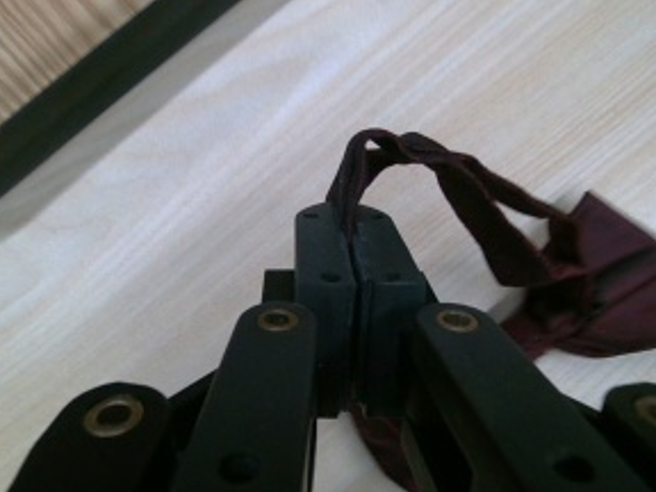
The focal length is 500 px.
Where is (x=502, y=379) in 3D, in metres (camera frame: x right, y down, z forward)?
(0.022, 0.017, 0.065)

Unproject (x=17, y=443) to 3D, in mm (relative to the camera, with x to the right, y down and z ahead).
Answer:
(-108, 69, 166)

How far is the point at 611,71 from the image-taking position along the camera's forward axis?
0.196m

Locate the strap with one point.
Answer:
(458,197)

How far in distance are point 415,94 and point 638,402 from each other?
14.9 centimetres

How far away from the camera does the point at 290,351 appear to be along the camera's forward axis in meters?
0.070

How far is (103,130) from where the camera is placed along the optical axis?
0.599 ft

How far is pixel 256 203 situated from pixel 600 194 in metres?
0.128

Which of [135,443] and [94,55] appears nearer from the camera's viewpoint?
[135,443]

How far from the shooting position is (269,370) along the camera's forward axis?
0.065 m

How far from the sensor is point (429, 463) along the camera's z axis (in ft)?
0.245

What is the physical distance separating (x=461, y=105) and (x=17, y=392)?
7.60 inches

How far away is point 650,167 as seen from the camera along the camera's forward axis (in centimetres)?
19.1

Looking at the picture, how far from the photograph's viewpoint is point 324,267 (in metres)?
0.092

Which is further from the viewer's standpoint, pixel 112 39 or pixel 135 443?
pixel 112 39

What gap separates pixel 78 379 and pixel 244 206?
0.279 feet

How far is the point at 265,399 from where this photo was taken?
60 mm

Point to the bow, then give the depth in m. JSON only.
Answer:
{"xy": [620, 299], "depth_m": 0.176}

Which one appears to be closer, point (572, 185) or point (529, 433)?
point (529, 433)
